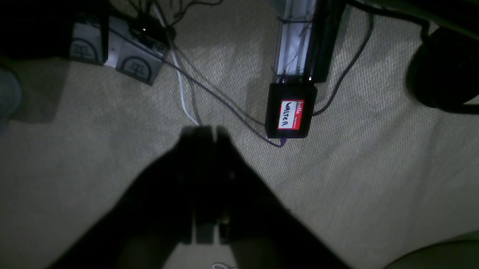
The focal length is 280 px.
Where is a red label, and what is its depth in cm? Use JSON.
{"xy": [291, 110], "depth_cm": 63.9}
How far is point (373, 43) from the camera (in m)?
0.654
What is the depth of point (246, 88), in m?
0.703
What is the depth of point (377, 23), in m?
0.633
